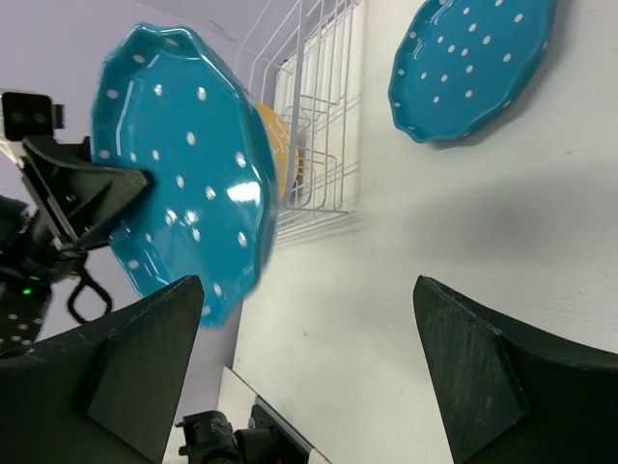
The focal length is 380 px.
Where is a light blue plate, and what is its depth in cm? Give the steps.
Pixel: (175, 116)
Edge pixels: (156, 27), (216, 324)
Apparent span = √((216 − 156)² + (324 − 27)²) = 303 px
Real span ≈ 17.7 cm
Depth = focal length × real span ÷ apparent span = 380 × 17.7 ÷ 303 = 22.2 cm
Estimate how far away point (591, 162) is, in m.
0.277
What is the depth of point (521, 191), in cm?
32.0
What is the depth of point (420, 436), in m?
0.365
